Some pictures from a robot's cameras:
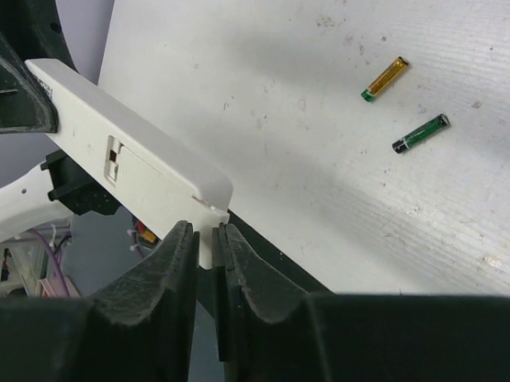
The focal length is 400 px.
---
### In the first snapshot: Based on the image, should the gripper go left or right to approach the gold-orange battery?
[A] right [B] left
A

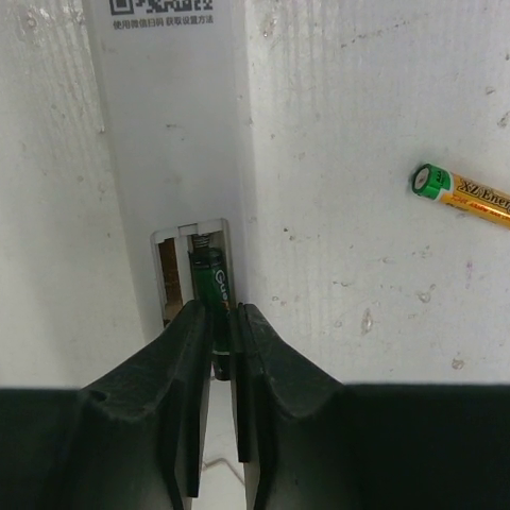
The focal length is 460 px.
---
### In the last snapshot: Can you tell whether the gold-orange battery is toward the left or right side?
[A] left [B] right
B

